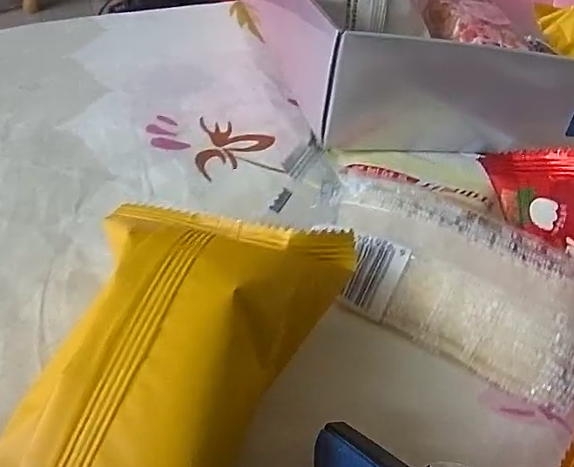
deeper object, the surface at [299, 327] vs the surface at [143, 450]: the surface at [299, 327]
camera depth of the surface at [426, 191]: 20.6 cm
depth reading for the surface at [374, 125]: 23.4 cm
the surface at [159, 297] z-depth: 13.6 cm
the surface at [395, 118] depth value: 23.4 cm
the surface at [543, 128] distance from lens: 25.1 cm
